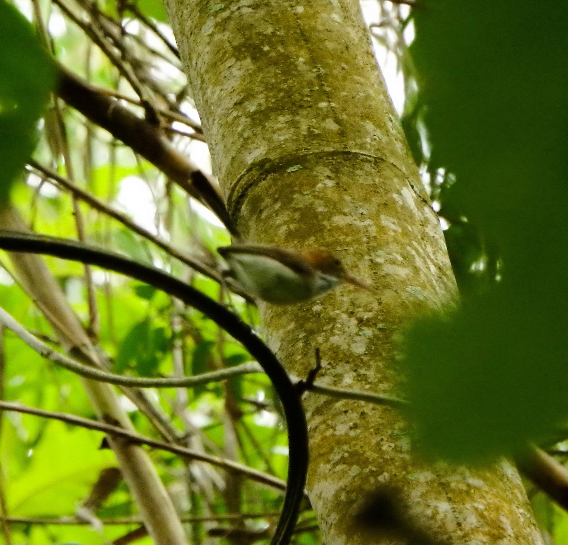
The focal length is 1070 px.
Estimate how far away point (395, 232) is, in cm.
51.5
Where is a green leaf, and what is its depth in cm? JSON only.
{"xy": [57, 472], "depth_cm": 81.3}
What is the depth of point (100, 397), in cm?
71.2
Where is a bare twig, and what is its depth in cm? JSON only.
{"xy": [126, 221], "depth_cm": 70.2}
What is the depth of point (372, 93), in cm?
56.9
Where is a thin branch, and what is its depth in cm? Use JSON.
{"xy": [138, 520], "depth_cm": 76.7}
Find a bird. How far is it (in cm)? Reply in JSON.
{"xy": [284, 271], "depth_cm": 50.1}
